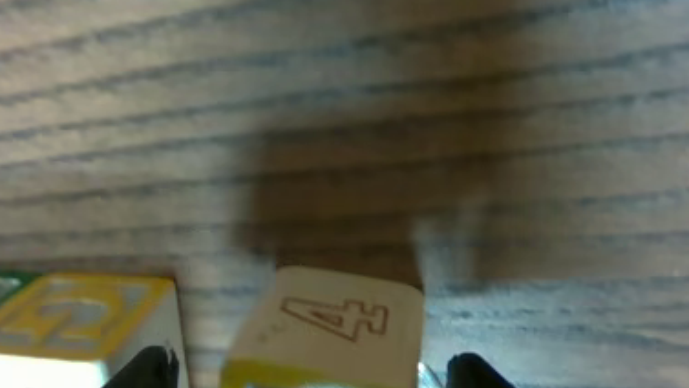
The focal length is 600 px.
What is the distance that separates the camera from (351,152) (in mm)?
106

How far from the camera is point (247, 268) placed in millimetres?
118

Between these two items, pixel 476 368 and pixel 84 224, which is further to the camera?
pixel 84 224

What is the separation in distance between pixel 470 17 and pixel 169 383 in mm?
73

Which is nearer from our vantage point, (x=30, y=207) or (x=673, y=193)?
(x=673, y=193)

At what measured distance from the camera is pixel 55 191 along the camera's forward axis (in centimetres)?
11.9

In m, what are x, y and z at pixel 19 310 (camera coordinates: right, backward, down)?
(-0.062, -0.112, 0.022)

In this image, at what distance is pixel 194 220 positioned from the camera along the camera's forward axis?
0.381 ft

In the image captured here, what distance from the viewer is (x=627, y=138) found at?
98 mm

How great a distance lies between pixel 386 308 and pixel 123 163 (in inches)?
2.26

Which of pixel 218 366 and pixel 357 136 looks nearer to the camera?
pixel 357 136

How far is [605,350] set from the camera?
0.111 meters

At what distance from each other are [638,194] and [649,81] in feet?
0.063

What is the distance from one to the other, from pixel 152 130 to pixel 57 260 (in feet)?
0.126

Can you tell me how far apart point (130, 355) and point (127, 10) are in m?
0.062

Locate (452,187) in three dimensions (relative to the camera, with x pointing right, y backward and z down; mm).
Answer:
(19, -106, -1)

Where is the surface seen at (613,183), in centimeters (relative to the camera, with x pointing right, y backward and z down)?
(4.5, -10.1, -0.2)

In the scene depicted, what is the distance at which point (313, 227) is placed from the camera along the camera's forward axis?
113 millimetres

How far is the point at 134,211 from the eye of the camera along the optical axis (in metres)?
0.118

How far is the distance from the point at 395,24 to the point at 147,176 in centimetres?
5.6

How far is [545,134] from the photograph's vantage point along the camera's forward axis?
10.0 cm
